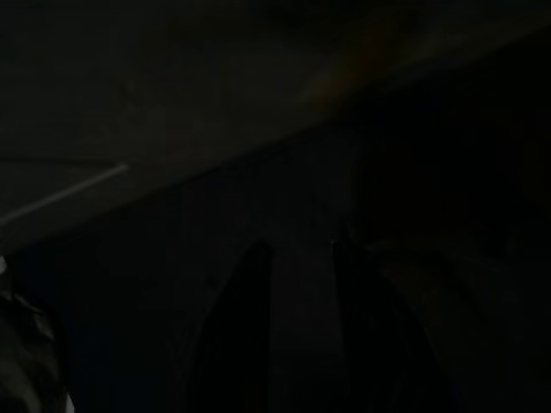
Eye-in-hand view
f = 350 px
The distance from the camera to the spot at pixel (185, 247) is 0.605 meters.
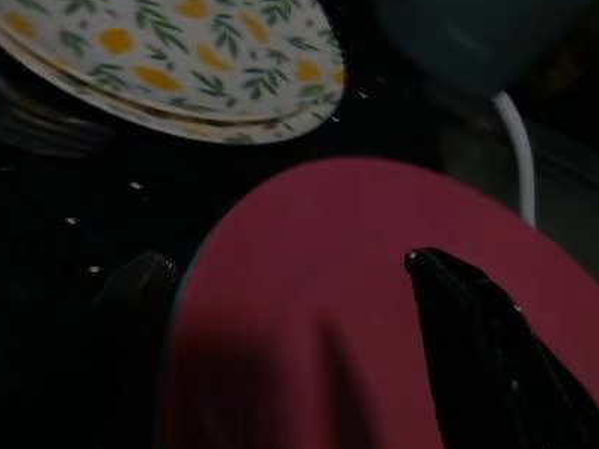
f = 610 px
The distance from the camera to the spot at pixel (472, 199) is 0.223 meters.
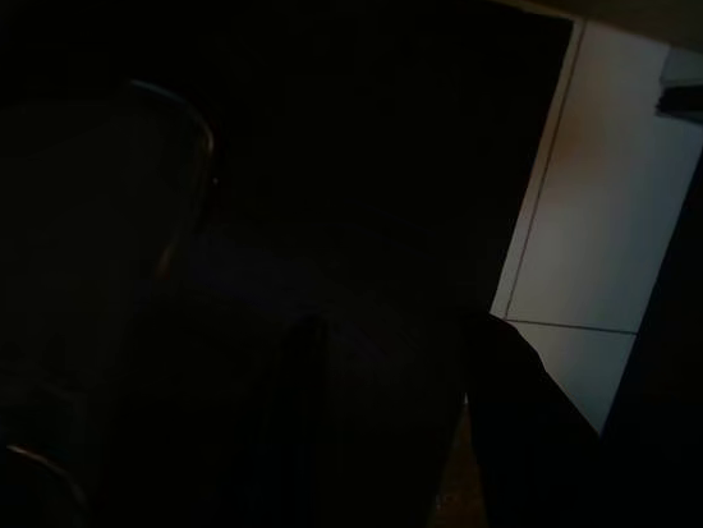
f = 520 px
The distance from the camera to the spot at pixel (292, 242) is 0.577 meters.
